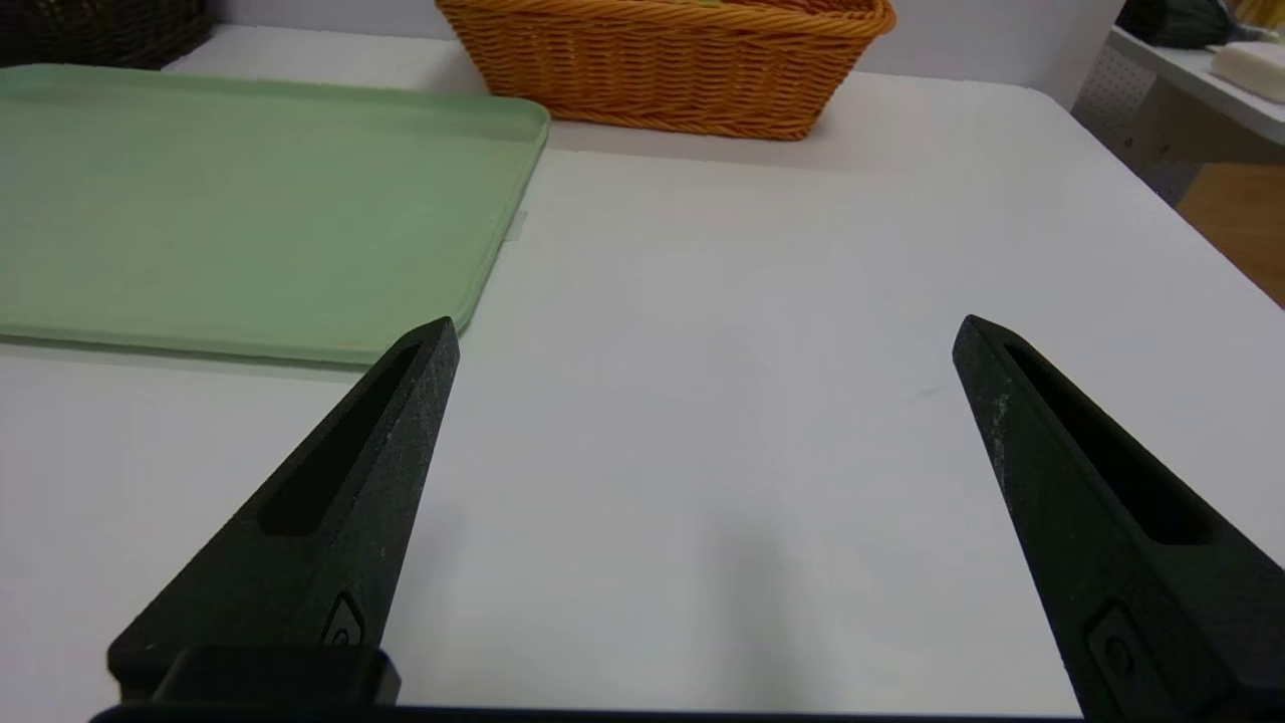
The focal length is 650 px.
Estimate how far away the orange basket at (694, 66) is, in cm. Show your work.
True span ~ 24.2 cm
Edge pixels: (479, 69), (850, 69)
Span in pixels = 850 - 479 = 371 px
Distance from the camera = focal length * true span / span in pixels = 650 * 24.2 / 371 = 42.4 cm
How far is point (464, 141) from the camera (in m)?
0.42
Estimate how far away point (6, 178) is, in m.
0.35
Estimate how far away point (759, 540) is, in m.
0.21
